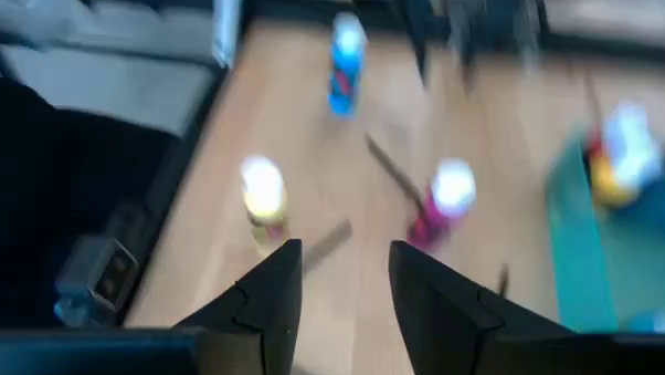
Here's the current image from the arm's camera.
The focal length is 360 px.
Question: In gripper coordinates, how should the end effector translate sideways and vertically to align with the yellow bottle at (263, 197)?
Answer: left by 49 millimeters, then down by 39 millimeters

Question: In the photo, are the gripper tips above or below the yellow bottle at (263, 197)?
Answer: below

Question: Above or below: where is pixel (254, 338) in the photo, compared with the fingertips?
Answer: below

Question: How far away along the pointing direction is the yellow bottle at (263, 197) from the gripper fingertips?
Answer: about 148 millimeters

